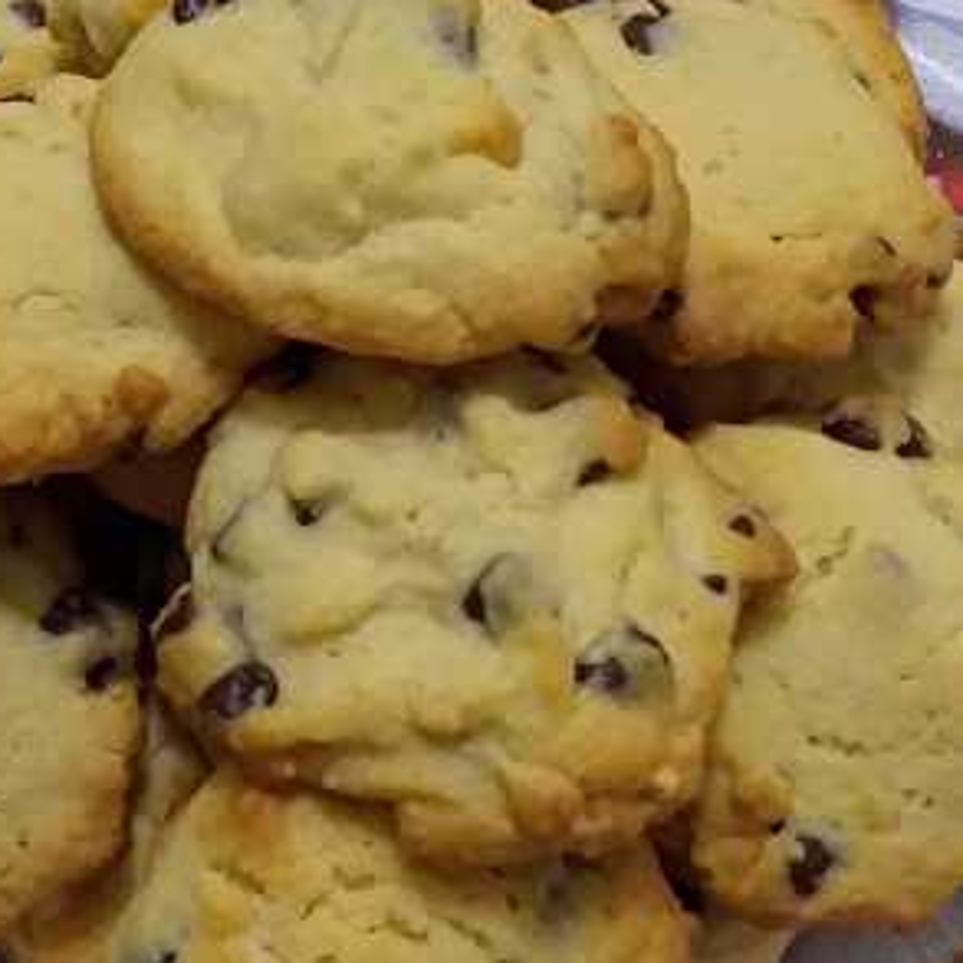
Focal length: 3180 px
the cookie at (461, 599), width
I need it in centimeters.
Approximately 6.7 centimeters.
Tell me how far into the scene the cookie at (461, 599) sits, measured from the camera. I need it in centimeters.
Approximately 38.8 centimeters.
